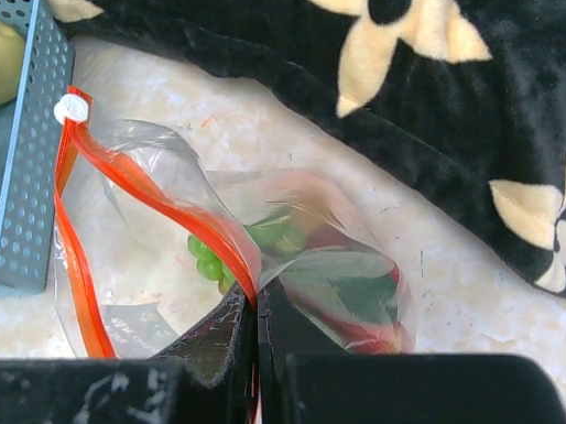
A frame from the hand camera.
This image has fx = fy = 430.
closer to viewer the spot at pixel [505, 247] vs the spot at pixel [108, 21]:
the spot at pixel [505, 247]
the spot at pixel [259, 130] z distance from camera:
423 mm
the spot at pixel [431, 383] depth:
33 mm
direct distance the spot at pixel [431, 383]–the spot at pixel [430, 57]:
296 mm
